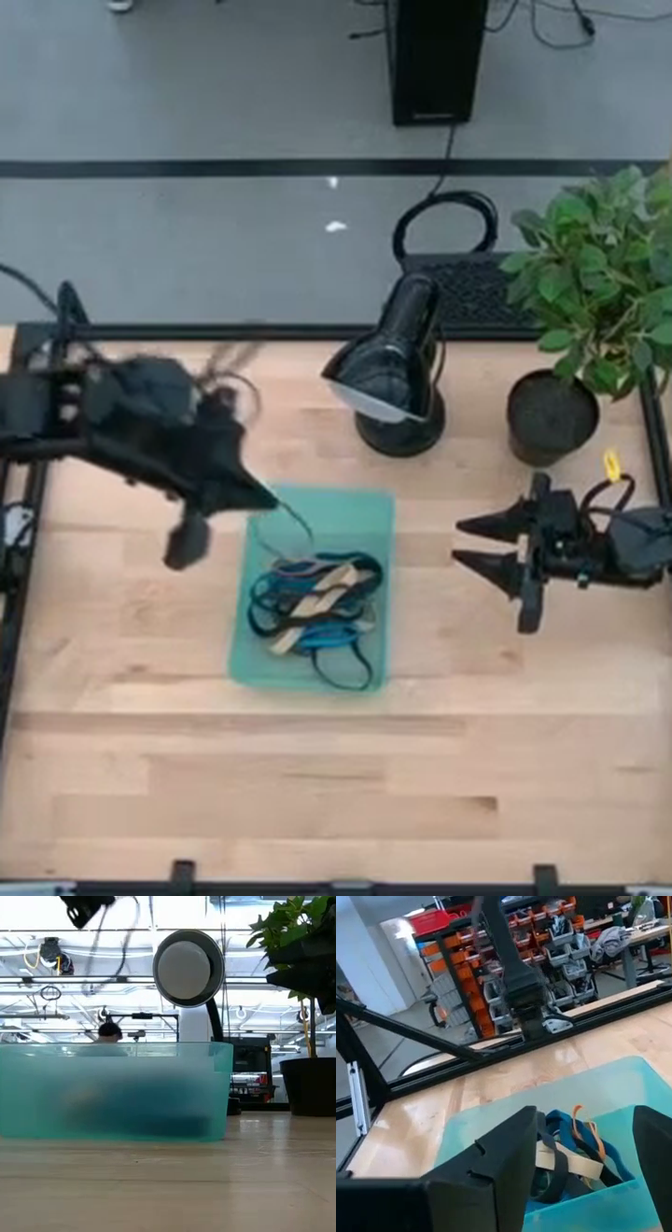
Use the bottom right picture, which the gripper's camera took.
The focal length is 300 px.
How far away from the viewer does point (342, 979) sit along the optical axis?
17.330 feet

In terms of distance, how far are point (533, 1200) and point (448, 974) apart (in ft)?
8.446

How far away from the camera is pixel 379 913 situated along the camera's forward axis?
16.530ft

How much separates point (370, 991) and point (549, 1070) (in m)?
5.407

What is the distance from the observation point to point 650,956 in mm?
3387

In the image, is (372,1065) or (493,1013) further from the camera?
(493,1013)

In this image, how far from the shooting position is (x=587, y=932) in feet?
7.467

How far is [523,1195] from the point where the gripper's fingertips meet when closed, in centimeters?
3.6

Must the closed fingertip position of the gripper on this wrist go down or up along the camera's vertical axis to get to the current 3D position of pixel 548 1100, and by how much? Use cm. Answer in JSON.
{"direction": "down", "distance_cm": 2.7}

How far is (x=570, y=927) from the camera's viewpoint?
204.0 centimetres

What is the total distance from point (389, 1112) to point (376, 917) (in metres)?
5.281

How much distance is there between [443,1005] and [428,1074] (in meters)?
2.291

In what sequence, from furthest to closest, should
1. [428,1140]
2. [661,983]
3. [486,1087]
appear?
1. [661,983]
2. [486,1087]
3. [428,1140]

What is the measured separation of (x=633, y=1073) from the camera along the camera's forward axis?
36.1cm

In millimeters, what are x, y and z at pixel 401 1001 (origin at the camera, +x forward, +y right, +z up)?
(5441, -1680, 1044)

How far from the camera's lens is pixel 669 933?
1.946 metres

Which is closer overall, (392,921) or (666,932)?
(666,932)

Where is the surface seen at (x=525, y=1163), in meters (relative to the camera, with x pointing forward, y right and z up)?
(0.086, 0.006, -0.028)

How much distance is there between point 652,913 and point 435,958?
216.0 cm

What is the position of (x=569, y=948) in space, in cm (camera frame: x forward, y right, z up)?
(208.3, 46.6, 81.2)

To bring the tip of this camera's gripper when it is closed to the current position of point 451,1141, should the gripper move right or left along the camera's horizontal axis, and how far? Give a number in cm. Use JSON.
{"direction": "left", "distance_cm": 8.9}

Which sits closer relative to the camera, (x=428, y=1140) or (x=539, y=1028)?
(x=428, y=1140)

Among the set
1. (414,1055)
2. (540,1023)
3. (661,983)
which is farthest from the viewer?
(414,1055)

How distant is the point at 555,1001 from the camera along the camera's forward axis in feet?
7.421

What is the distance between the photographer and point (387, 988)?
211.09 inches

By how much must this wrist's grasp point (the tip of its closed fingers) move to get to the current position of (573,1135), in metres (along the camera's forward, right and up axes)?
(0.217, 0.048, -0.059)
